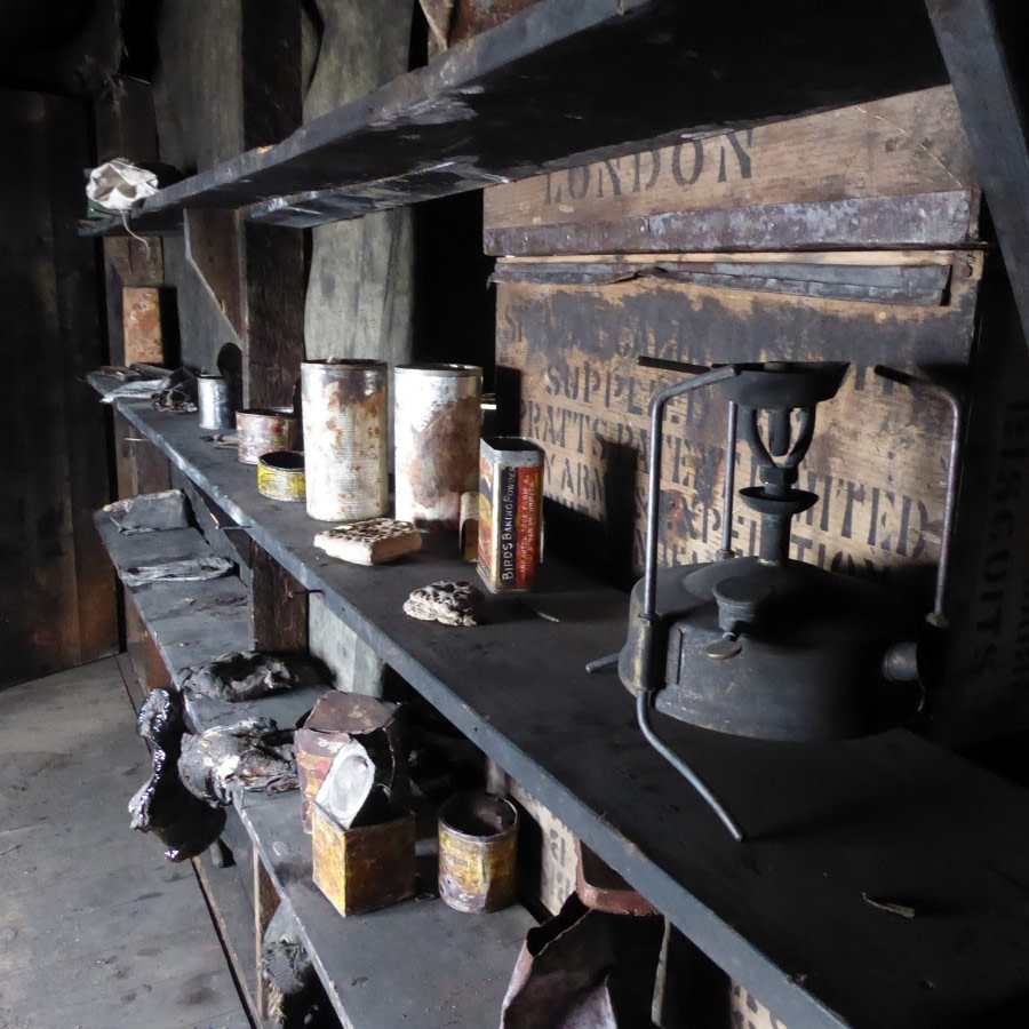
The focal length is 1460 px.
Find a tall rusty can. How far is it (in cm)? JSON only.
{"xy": [345, 438], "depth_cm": 156.9}
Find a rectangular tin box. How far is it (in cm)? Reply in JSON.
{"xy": [510, 512], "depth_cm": 136.6}
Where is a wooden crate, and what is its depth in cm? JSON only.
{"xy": [762, 189], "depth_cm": 121.4}
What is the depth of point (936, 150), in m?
1.091
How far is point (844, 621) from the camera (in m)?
1.047
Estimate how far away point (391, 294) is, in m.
1.962
